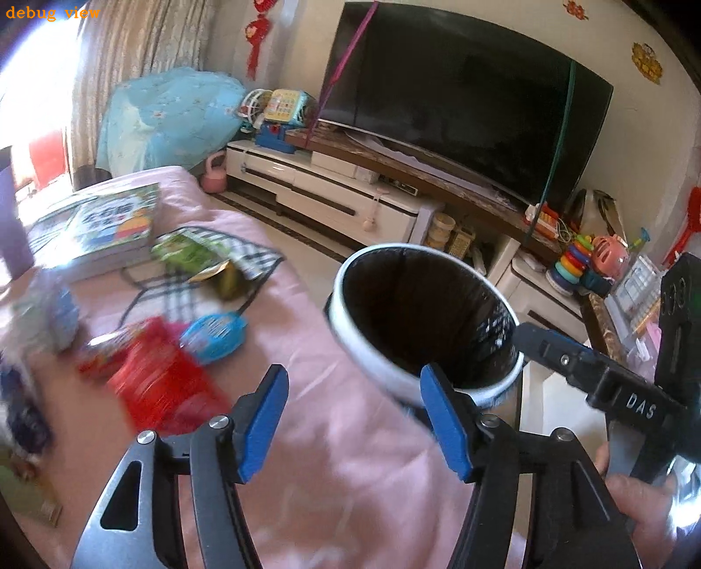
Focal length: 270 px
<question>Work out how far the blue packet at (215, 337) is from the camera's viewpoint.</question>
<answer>7.5 inches</answer>
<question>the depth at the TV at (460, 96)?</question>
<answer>31.6 inches</answer>
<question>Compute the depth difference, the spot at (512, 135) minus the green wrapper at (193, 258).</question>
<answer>21.6 inches</answer>
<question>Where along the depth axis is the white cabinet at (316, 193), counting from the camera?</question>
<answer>44.7 inches</answer>
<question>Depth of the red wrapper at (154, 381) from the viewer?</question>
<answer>4.7 inches</answer>
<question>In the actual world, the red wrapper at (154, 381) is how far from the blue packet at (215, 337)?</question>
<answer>2.9 inches</answer>
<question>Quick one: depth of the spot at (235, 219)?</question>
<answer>13.9 inches</answer>
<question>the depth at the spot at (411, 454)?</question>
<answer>6.7 inches</answer>
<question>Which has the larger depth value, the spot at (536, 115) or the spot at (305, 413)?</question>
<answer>the spot at (536, 115)</answer>
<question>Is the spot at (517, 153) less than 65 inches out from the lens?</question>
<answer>yes</answer>
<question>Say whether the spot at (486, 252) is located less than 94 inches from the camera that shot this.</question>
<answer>yes</answer>
